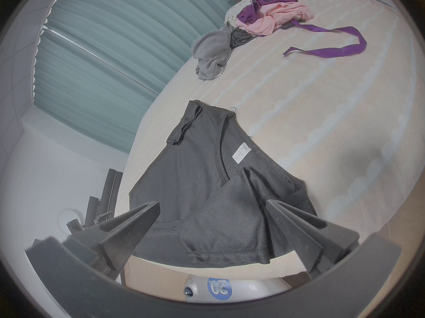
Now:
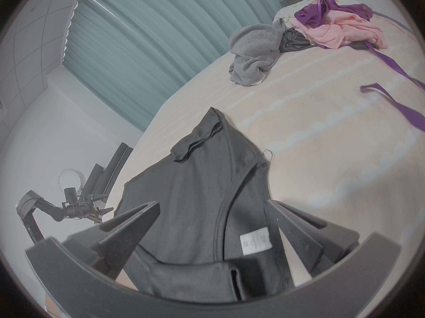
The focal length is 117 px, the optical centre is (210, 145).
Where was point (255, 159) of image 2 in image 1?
[226, 113]
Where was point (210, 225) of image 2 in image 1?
[212, 162]
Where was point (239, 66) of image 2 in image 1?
[203, 67]
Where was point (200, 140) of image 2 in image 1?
[188, 122]
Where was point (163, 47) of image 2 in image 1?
[130, 66]
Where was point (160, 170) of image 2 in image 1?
[162, 159]
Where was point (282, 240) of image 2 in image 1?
[256, 144]
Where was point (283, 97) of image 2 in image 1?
[236, 78]
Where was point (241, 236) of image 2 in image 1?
[233, 156]
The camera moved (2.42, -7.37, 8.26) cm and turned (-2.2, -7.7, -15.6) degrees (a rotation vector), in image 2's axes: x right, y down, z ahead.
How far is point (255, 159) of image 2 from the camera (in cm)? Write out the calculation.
Same point in image 1: (226, 113)
Lens distortion: small
Without the rotation = (226, 113) rotated by (2.2, 7.7, 15.6) degrees = (252, 115)
Shift in y = 115 − 159 = -44 px
Pixels from centre = 115 − 145 = -30 px
Depth = (focal length × move down − pixels from centre × move ahead) / shift = (117 × (-7.37) − (-30) × 8.26) / (-44) = (-862.29 − (-247.8)) / (-44) = -614.49 / (-44) = 14.0 cm
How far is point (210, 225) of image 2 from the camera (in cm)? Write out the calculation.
Same point in image 1: (212, 162)
Lens distortion: too large to triangulate
Estimated depth ≈ 13.2 cm
